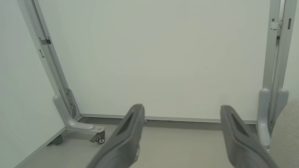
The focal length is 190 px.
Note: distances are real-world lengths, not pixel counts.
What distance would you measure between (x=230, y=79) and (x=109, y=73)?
57.2 cm

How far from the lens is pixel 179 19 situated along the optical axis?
2.517 ft

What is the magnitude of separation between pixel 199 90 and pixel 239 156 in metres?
0.787

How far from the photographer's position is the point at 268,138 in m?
0.675

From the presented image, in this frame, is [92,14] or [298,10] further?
[92,14]

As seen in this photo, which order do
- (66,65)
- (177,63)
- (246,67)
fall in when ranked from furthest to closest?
(66,65)
(177,63)
(246,67)

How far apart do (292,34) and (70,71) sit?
40.24 inches

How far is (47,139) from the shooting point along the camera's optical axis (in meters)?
0.945

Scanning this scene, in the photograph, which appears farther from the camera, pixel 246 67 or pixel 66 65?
pixel 66 65

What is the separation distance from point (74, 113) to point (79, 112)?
25 millimetres

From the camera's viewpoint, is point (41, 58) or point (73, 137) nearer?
point (41, 58)

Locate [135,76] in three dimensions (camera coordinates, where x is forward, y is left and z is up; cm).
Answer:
(93.9, 6.5, 3.2)

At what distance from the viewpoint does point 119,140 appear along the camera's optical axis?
0.084 meters

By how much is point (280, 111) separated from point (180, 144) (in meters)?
0.464

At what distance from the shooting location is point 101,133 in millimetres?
979

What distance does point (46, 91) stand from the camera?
96.0cm

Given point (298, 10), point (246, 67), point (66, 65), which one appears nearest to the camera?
point (298, 10)

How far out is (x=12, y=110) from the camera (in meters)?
0.813

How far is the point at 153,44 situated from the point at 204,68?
0.241 m

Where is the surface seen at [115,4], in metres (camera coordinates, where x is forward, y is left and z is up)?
(0.843, 0.134, 0.322)

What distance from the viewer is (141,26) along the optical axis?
0.837 m

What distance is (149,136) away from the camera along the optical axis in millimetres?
976

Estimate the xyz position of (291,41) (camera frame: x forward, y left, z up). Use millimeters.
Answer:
(638, -511, 158)
